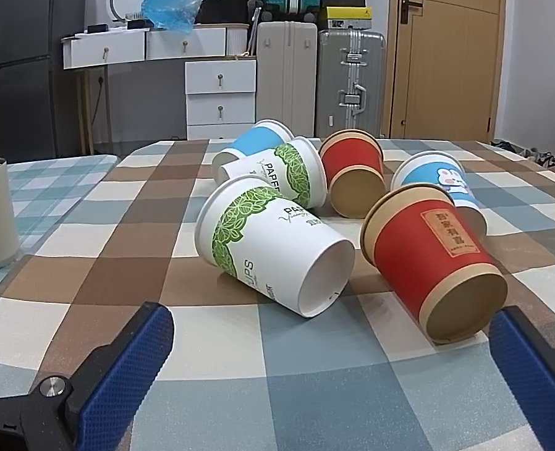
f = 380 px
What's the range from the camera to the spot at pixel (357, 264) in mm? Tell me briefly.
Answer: Somewhere near 298 mm.
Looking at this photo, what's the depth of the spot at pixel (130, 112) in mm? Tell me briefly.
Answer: 2340 mm from the camera.
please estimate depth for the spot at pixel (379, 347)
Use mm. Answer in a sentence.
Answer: It's roughly 214 mm from the lens.
